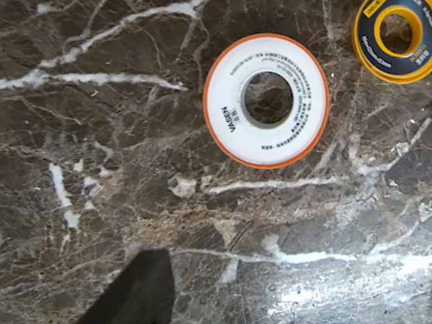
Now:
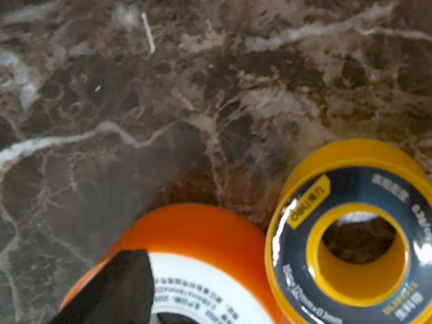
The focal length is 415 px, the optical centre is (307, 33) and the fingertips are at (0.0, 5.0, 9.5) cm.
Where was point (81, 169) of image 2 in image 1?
[251, 1]
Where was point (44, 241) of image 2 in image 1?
[223, 42]
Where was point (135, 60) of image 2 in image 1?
out of view
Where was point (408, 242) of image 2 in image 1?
[422, 25]
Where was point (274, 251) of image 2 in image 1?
[358, 29]
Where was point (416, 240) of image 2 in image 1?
[426, 24]
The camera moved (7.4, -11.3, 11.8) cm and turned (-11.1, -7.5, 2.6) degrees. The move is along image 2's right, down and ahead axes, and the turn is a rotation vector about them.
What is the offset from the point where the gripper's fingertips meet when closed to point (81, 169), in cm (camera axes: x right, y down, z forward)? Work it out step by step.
Same point in image 1: (251, 1)
Lens distortion: small
With the camera's turn undone = (251, 1) rotated by (11.1, 7.5, -2.6) degrees = (302, -80)
Shift in y = -80 − 169 = -249 px
Pixels from centre = -80 − 33 = -113 px
Depth = (focal length × move down − pixels from centre × move ahead) ÷ shift = (415 × (-11.3) − (-113) × 11.8) ÷ (-249) = (-4689.5 − (-1333.4)) ÷ (-249) = -3356.1 ÷ (-249) = 13.5 cm
Right of the camera ≈ -7.4 cm
Down from the camera ≈ 4.2 cm
Offset = (right, down, depth) − fingertips = (-7.4, 4.2, 13.5) − (0.0, 5.0, 9.5) = (-7.4, -0.8, 4.0) cm
Between the fingers? no
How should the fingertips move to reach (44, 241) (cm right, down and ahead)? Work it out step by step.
Same point in image 1: (223, 42)
Lens distortion: small
With the camera's turn undone = (223, 42) rotated by (11.1, 7.5, -2.6) degrees = (276, -36)
Shift in y = -36 − 241 = -277 px
Pixels from centre = -36 − 33 = -69 px
Depth = (focal length × move down − pixels from centre × move ahead) ÷ shift = (415 × (-11.3) − (-69) × 11.8) ÷ (-277) = (-4689.5 − (-814.2)) ÷ (-277) = -3875.3 ÷ (-277) = 14.0 cm
Right of the camera ≈ -8.9 cm
Down from the camera ≈ 6.6 cm
Offset = (right, down, depth) − fingertips = (-8.9, 6.6, 14.0) − (0.0, 5.0, 9.5) = (-8.9, 1.6, 4.5) cm
Between the fingers? no
